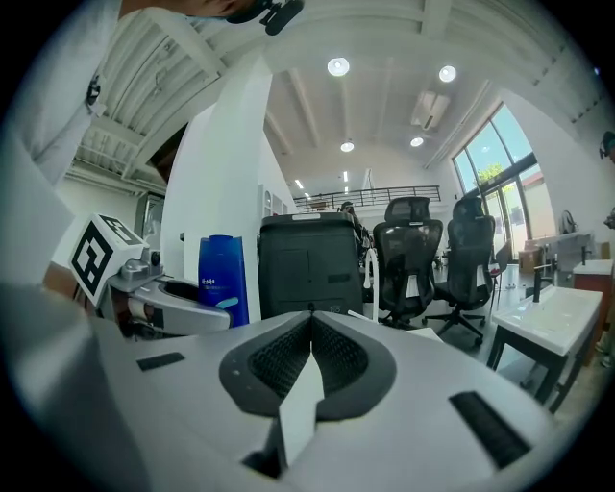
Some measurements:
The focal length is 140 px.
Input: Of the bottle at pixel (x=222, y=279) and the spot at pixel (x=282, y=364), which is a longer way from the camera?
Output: bottle at pixel (x=222, y=279)
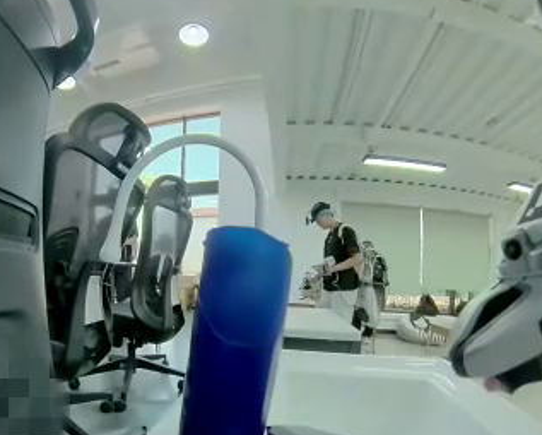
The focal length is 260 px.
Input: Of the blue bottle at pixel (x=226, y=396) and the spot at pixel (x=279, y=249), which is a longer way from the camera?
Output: spot at pixel (x=279, y=249)
